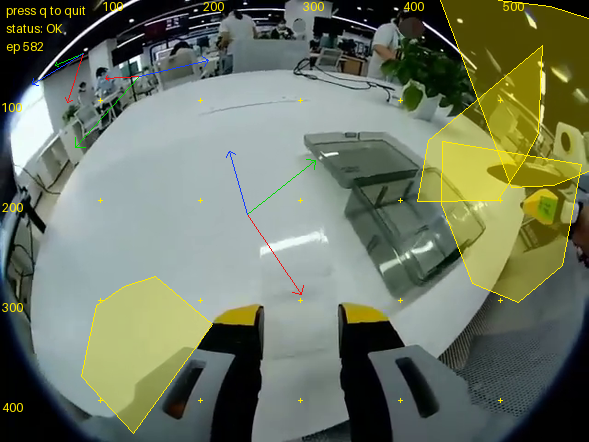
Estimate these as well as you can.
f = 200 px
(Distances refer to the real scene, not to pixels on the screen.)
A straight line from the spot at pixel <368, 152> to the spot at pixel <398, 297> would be 0.195 m long.
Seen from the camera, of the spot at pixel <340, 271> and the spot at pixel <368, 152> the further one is the spot at pixel <368, 152>.
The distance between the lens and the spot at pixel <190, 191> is 0.216 m.
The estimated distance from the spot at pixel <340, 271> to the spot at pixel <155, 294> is 0.178 m.
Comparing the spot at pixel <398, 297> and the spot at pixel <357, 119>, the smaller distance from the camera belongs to the spot at pixel <398, 297>.
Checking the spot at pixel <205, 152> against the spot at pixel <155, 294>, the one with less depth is the spot at pixel <155, 294>.
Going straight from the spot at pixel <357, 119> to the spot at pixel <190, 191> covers 0.390 m.
